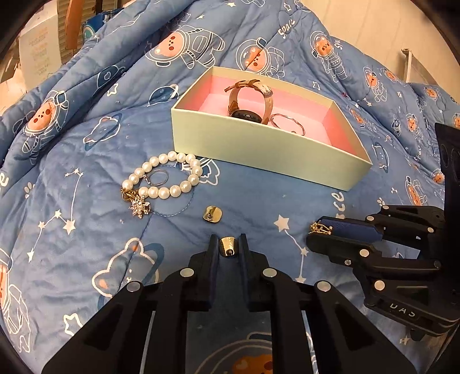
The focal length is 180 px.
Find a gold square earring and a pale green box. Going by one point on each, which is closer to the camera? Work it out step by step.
Gold square earring: pixel (228, 246), depth ≈ 11.7 cm
Pale green box: pixel (258, 150), depth ≈ 15.0 cm
Comparison: 11.7 < 15.0
Closer: gold square earring
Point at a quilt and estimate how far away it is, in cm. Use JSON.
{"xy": [86, 230], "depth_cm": 10.1}
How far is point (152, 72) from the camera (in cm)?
18.5
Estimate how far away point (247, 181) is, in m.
0.158
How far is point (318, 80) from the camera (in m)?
0.308
